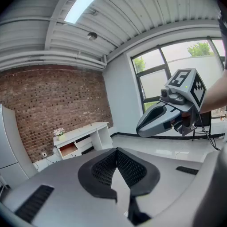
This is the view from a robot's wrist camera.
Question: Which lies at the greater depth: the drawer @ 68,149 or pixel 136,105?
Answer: Pixel 136,105

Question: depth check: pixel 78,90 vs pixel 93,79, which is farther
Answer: Pixel 93,79

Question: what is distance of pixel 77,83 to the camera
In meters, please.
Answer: 1.76 metres

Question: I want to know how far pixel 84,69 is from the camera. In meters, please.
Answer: 1.91 metres

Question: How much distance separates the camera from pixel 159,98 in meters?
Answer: 1.65 metres

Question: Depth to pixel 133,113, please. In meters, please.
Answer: 2.05 metres

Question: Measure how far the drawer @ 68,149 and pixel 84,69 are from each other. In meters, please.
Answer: 2.29 metres

